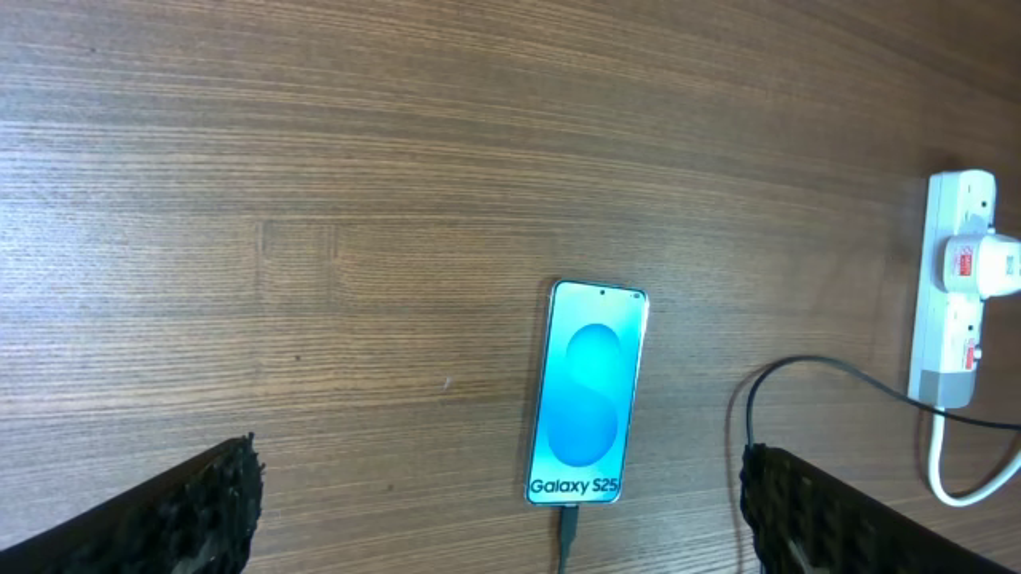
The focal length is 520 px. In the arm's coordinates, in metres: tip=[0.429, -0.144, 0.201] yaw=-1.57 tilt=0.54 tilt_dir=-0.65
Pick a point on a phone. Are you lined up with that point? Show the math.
Phone: pixel (597, 319)
Where the gripper would land: (381, 334)
Gap right in the image ≈ 0.135 m
Gap up in the image ≈ 0.006 m
Image right, in the arm's axes = (cos(yaw), sin(yaw)) = (cos(-1.57), sin(-1.57)) = (0.001, -1.000)
Image up, in the arm's axes = (-sin(yaw), cos(yaw)) = (1.000, 0.001)
Move = gap right · image right + gap up · image up = 0.135 · (0.001, -1.000) + 0.006 · (1.000, 0.001) = (0.006, -0.135) m
Target = tip + move = (0.429, -0.144) + (0.006, -0.135) = (0.435, -0.279) m
Distance to move = √(0.006² + (-0.135)²) = 0.135 m
Lined up (within 0.02 m)? 0.135 ≥ 0.02, so no
